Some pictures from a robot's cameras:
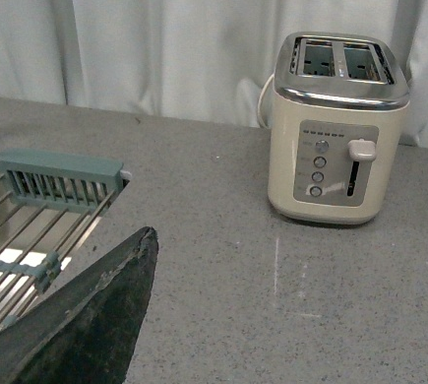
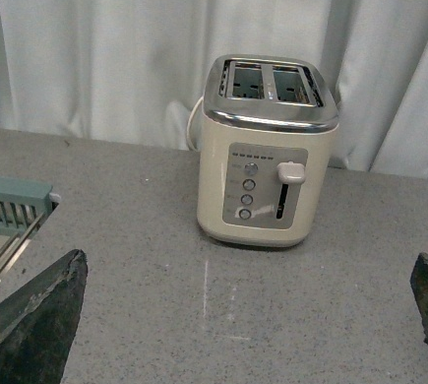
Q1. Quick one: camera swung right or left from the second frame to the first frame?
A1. Left

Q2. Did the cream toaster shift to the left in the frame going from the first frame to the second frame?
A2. Yes

